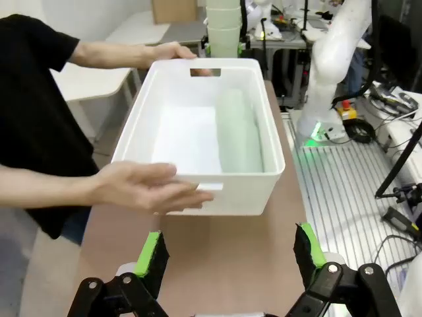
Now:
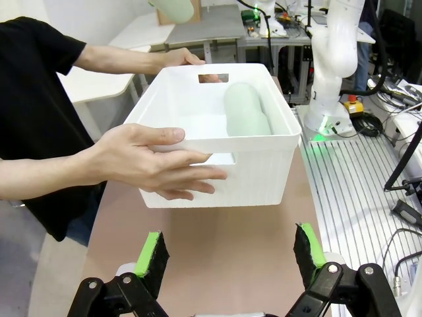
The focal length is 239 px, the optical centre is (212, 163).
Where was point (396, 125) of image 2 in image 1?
[389, 133]
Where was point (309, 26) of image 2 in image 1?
[305, 29]
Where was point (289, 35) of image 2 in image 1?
[285, 38]
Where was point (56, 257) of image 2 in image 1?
[47, 255]
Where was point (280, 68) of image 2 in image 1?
[274, 70]
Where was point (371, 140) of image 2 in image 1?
[364, 147]
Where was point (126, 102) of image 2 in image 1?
[119, 98]
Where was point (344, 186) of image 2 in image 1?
[335, 192]
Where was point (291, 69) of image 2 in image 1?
[285, 72]
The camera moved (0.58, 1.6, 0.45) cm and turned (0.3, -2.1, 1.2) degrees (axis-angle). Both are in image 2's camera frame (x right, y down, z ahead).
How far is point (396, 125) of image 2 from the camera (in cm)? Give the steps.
Same point in image 1: (389, 133)
Lens distortion: too large to triangulate
Depth by eye ~ 80.4 cm
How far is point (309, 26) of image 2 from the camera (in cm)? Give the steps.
Same point in image 1: (305, 29)
Lens distortion: too large to triangulate
Depth by eye ~ 176.7 cm
